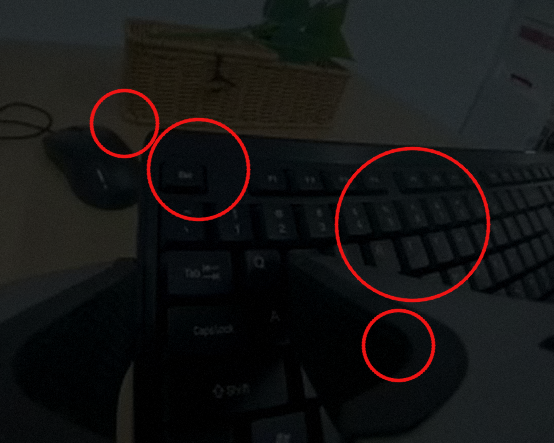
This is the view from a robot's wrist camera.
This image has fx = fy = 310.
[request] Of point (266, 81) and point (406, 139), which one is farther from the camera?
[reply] point (406, 139)
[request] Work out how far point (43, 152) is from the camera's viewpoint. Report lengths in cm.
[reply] 22.4 centimetres
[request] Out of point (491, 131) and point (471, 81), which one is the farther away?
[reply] point (491, 131)
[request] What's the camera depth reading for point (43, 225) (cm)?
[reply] 18.3 centimetres
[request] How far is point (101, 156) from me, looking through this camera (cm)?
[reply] 20.8 centimetres
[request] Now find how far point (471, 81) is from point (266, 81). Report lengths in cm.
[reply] 122.1 centimetres
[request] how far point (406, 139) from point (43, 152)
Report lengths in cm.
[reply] 52.2 centimetres
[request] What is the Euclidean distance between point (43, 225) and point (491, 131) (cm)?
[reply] 168.9 centimetres
